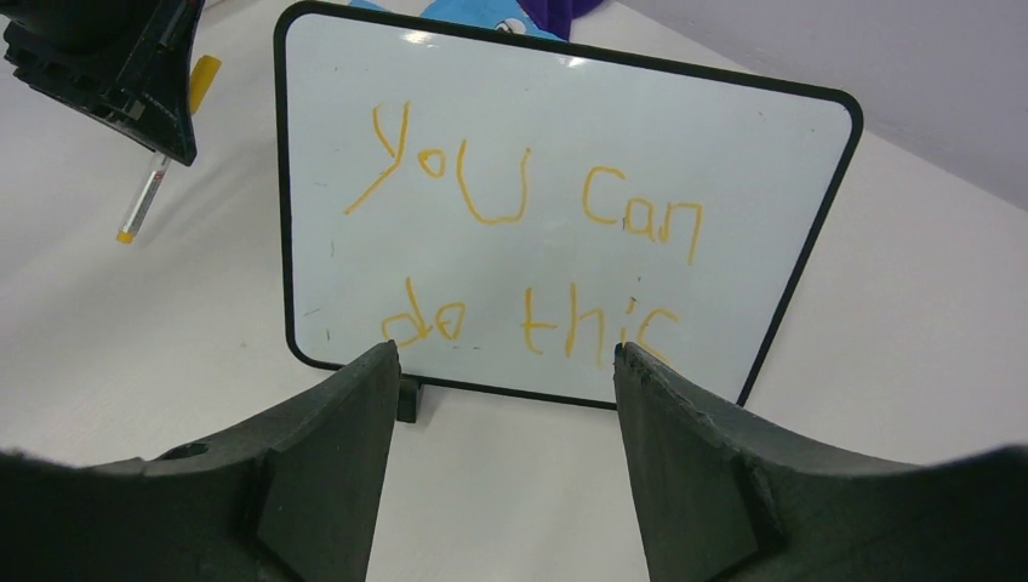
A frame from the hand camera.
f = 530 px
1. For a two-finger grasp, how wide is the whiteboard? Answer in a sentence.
The width of the whiteboard is 206 mm.
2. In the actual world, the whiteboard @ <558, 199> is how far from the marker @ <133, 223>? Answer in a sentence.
Measured point to point, the whiteboard @ <558, 199> and the marker @ <133, 223> are 297 mm apart.
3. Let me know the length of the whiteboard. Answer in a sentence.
Based on the photo, the length of the whiteboard is estimated at 295 mm.
